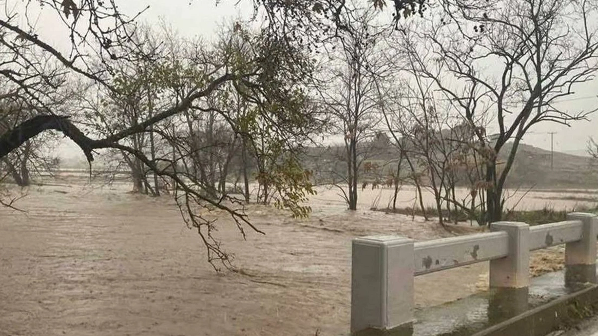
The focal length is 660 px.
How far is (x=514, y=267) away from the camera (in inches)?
269

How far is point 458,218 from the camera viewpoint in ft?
104

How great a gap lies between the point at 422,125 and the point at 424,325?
86.3ft

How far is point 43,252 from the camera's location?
18.3m

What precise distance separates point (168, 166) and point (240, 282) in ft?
14.7

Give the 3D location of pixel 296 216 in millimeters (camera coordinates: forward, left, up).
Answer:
(9188, 38, -673)

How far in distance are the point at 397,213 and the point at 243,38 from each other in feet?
85.9

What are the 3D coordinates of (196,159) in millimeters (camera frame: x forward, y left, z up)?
(9922, 1547, 127)

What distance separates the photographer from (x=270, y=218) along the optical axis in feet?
96.6

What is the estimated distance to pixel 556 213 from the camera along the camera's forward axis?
2806 centimetres

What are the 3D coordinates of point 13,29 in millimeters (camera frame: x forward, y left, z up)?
(7266, 3146, 1525)

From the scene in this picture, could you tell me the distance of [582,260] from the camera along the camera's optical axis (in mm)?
8305

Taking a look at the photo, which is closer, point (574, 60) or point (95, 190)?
point (574, 60)

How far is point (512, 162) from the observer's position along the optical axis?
2791 cm

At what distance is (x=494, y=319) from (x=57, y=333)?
624 centimetres

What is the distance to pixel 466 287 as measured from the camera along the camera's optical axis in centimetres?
1188

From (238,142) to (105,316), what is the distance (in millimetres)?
3512

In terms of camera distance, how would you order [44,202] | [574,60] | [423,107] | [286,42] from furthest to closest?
[44,202]
[423,107]
[574,60]
[286,42]

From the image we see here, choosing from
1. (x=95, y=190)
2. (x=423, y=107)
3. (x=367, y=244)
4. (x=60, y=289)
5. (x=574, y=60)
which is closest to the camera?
(x=367, y=244)

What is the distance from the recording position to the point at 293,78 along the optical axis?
863cm

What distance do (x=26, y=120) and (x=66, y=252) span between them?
34.3ft

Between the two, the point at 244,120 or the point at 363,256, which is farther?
the point at 244,120
